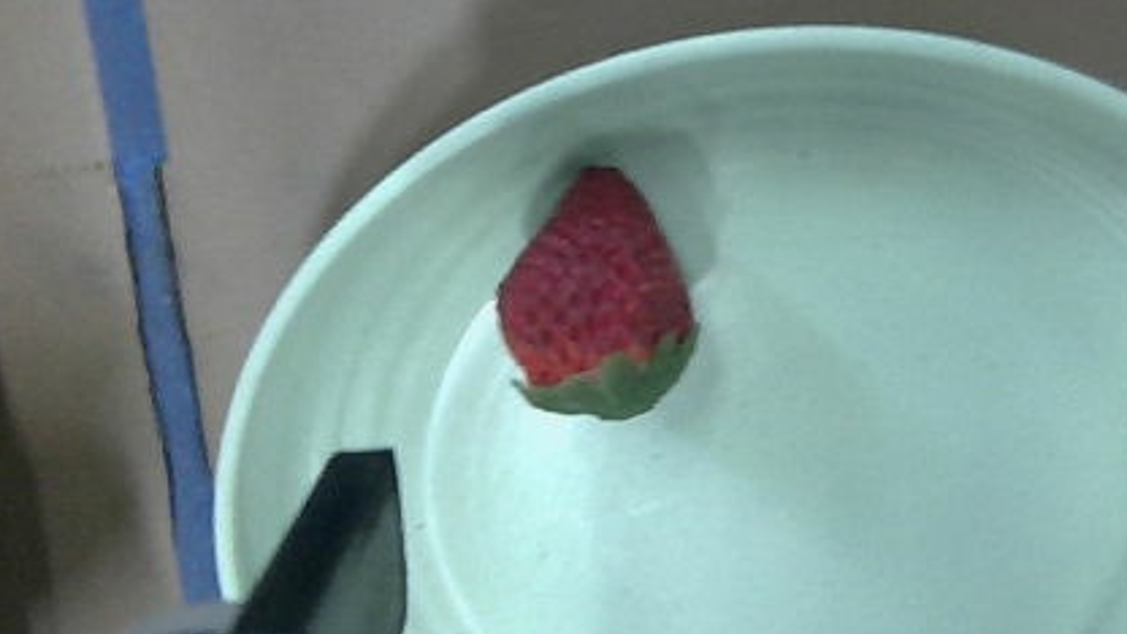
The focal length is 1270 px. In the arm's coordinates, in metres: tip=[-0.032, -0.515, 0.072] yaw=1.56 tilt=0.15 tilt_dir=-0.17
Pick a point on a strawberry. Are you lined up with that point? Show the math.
Strawberry: at (597, 321)
Where the gripper would land: (772, 278)
Error right in the picture ≈ -0.027 m
Error up in the picture ≈ 0.004 m
Picture right, in the arm's axes = (cos(yaw), sin(yaw)) = (cos(1.56), sin(1.56)) = (0.011, 1.000)
Picture up, in the arm's axes = (-sin(yaw), cos(yaw)) = (-1.000, 0.011)
Move = error right * picture right + error up * picture up = -0.027 * (0.011, 1.000) + 0.004 * (-1.000, 0.011) = (-0.004, -0.027) m
Target = tip + move = (-0.032, -0.515) + (-0.004, -0.027) = (-0.036, -0.542) m
Length of the move = sqrt((-0.004)^2 + (-0.027)^2) = 0.027 m
Lined up (within 0.02 m)? 0.027 >= 0.02, so no
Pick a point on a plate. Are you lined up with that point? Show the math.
Plate: at (843, 583)
Where the gripper would land: (772, 278)
Error right in the picture ≈ 0.014 m
Error up in the picture ≈ -0.065 m
Picture right, in the arm's axes = (cos(yaw), sin(yaw)) = (cos(1.56), sin(1.56)) = (0.011, 1.000)
Picture up, in the arm's axes = (-sin(yaw), cos(yaw)) = (-1.000, 0.011)
Move = error right * picture right + error up * picture up = 0.014 * (0.011, 1.000) + (-0.065) * (-1.000, 0.011) = (0.065, 0.013) m
Target = tip + move = (-0.032, -0.515) + (0.065, 0.013) = (0.033, -0.502) m
Length of the move = sqrt(0.065^2 + 0.013^2) = 0.066 m
Lined up (within 0.02 m)? 0.066 >= 0.02, so no
